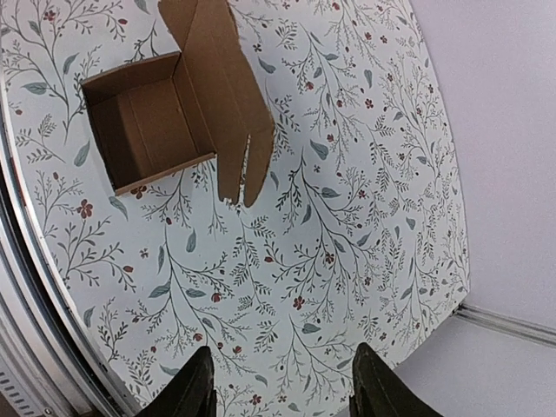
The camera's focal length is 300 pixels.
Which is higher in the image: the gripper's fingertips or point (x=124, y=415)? The gripper's fingertips
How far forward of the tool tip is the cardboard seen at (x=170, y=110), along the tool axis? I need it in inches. 10.0 in
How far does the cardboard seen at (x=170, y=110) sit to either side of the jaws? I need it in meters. Left by 0.119 m
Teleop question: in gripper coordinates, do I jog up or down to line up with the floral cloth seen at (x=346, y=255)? Down
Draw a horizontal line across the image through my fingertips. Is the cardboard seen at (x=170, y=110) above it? Yes
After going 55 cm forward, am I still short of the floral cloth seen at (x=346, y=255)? No
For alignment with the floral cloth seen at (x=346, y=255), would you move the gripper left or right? Right
